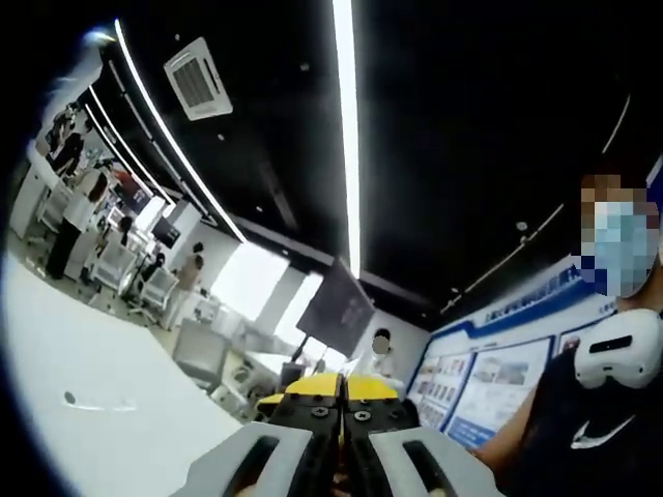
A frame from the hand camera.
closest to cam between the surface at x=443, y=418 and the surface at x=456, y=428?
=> The surface at x=456, y=428.
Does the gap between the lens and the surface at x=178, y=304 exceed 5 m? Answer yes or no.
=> No.
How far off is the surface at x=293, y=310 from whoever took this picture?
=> About 4.85 m.
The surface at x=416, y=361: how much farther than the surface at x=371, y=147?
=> About 2.37 m.
